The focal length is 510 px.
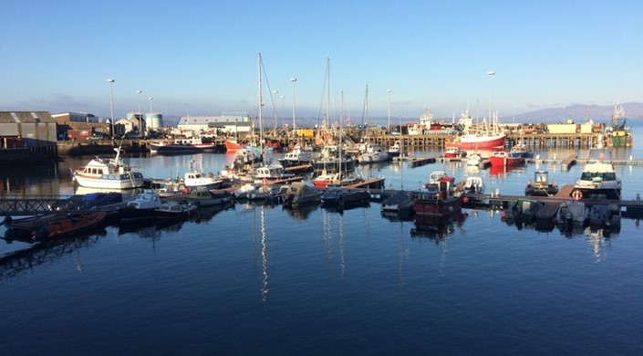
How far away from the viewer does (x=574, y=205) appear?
4122cm

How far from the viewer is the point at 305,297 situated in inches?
1022

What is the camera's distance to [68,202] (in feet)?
140

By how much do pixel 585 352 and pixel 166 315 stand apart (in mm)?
17895

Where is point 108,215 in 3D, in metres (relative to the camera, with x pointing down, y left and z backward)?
(3.31, 18.67, -44.62)

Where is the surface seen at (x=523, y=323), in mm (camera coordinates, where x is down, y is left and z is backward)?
(6363, -8856, -22312)

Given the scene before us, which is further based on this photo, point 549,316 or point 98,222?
point 98,222

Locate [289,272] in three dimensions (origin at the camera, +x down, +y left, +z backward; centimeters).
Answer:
(560, 189, -3025)

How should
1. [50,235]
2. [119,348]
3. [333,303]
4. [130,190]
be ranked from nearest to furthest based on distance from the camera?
[119,348]
[333,303]
[50,235]
[130,190]

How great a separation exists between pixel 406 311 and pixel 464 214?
2565 cm

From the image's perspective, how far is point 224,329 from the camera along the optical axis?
22.1m

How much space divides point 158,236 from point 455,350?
89.8 ft

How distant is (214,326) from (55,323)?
7383 mm

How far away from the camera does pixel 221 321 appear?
2295 centimetres

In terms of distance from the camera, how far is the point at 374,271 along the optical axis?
3028cm

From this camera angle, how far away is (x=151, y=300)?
84.3ft

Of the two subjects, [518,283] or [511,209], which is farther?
[511,209]

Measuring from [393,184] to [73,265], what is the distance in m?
48.6

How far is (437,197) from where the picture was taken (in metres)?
46.0

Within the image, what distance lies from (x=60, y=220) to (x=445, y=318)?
30.9 meters

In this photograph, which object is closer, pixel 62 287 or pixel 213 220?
pixel 62 287

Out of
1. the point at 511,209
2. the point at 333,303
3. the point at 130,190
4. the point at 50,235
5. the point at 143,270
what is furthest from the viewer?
the point at 130,190

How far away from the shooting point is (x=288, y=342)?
68.4 feet
